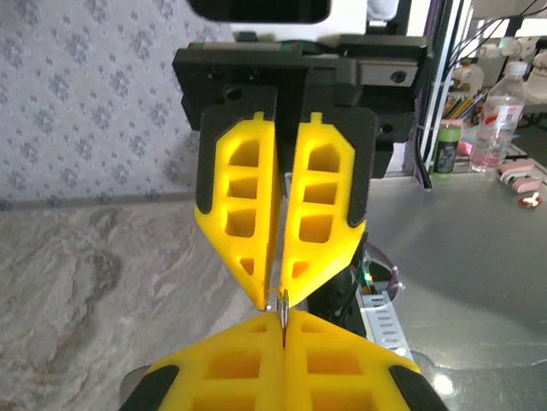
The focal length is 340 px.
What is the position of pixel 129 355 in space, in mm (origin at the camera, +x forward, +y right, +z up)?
(425, -189, -191)

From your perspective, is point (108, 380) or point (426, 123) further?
point (426, 123)

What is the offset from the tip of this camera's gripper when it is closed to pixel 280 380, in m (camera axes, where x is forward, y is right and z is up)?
(-0.033, -0.001, 0.004)

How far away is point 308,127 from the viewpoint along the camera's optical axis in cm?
11.3

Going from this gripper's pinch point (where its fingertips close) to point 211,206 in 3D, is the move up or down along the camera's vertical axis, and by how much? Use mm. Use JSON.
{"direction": "up", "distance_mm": 35}

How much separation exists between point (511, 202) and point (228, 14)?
72.6 cm

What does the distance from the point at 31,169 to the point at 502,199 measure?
99.9 centimetres

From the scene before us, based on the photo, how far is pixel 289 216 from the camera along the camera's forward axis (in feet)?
0.361

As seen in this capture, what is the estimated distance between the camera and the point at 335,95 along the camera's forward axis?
0.379ft

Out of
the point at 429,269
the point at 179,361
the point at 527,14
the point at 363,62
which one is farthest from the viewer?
the point at 527,14

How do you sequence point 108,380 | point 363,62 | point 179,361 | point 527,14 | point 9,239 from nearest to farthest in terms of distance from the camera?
1. point 179,361
2. point 363,62
3. point 108,380
4. point 527,14
5. point 9,239

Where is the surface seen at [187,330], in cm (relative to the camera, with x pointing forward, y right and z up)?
(45.4, -12.2, -16.8)

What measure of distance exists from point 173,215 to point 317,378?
64.1 cm

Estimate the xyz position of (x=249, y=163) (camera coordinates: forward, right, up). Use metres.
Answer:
(0.124, -0.010, 0.016)

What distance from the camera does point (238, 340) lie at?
0.073m

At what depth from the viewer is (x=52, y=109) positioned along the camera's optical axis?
2.159ft

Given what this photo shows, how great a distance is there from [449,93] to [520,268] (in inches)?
15.36

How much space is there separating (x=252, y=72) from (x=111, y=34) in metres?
0.602

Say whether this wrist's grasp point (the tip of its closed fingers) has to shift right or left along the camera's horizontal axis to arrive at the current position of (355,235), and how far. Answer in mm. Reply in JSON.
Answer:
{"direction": "right", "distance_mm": 24}

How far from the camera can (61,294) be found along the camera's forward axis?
1.676 ft

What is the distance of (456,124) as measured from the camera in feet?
2.298

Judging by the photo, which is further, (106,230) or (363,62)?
(106,230)

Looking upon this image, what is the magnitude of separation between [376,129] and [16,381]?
51.3cm

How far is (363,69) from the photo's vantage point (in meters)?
0.130

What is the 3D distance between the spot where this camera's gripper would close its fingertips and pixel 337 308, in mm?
388

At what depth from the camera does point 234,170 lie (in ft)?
0.374

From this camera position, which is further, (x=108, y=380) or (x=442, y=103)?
(x=442, y=103)
